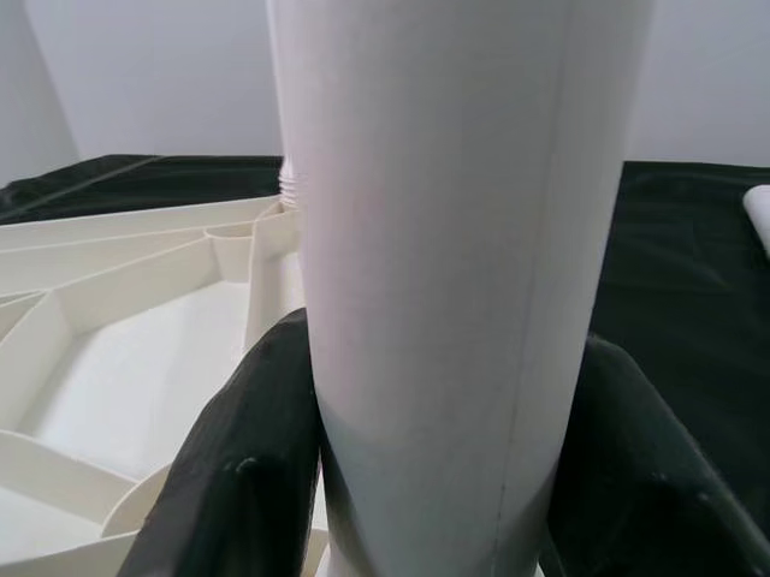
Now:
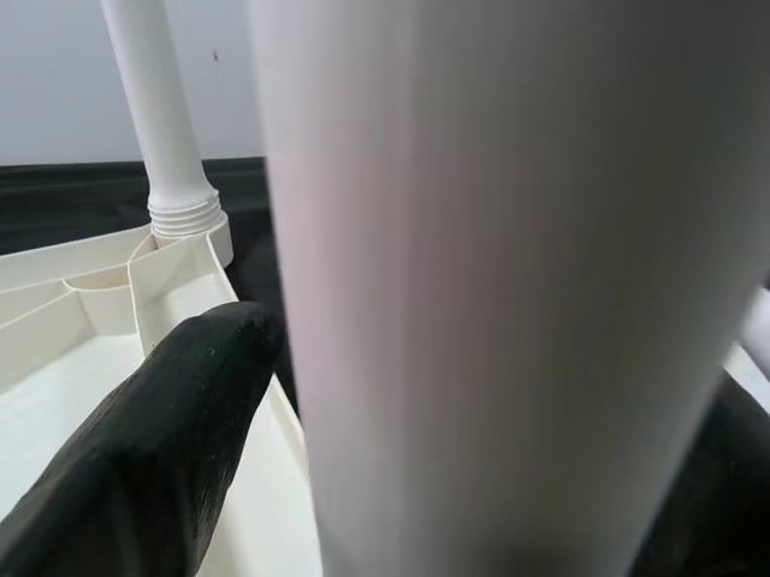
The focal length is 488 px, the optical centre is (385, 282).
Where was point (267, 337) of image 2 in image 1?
on the gripper
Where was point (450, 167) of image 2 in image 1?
out of view
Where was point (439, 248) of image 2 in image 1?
out of view
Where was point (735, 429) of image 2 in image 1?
on the gripper
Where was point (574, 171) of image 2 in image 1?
out of view
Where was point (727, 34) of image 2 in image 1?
out of view
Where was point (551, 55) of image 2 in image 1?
out of view
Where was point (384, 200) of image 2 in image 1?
out of view
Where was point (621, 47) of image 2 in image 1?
out of view
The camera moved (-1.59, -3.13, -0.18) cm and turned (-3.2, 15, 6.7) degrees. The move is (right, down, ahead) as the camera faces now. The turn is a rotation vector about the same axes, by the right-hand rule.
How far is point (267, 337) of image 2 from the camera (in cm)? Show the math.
Match in image 1: it moves with the camera, so can't triangulate
Depth: about 8.4 cm
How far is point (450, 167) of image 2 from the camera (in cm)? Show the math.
Match in image 1: out of view, so can't triangulate
Depth: about 4.7 cm
